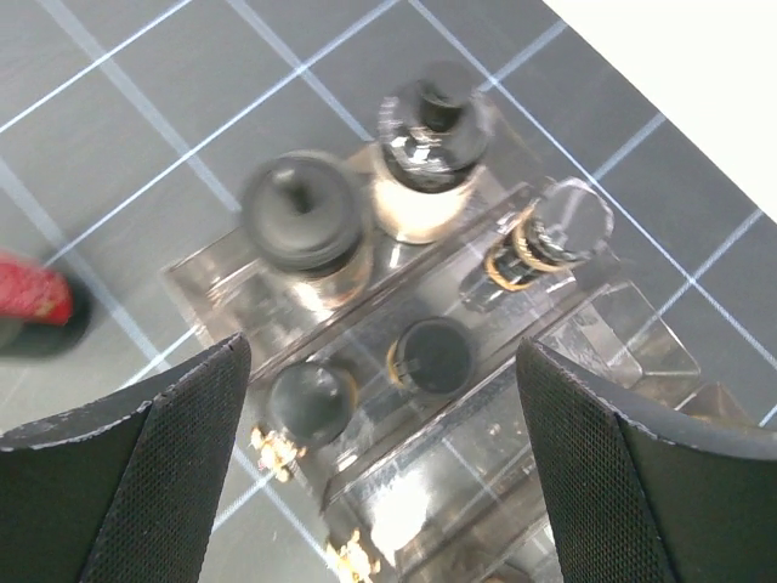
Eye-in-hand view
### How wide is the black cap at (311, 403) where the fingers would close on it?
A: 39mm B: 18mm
A: 39mm

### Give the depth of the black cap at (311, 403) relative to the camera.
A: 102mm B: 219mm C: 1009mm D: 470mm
B: 219mm

